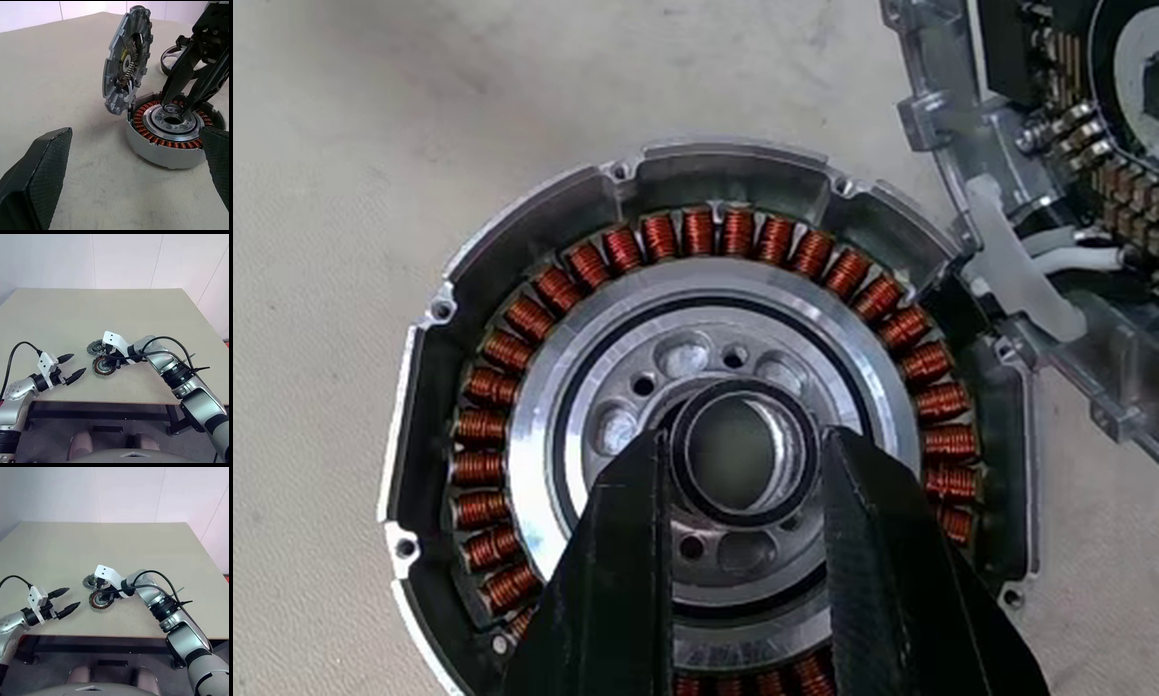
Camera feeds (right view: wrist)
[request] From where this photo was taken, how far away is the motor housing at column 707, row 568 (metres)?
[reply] 0.112m
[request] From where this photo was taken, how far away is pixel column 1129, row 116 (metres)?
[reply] 0.088m
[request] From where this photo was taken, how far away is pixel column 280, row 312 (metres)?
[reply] 0.138m
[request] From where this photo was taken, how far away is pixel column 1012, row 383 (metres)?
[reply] 0.115m
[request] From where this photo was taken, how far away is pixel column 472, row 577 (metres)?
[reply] 0.112m
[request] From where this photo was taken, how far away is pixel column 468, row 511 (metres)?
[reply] 0.112m
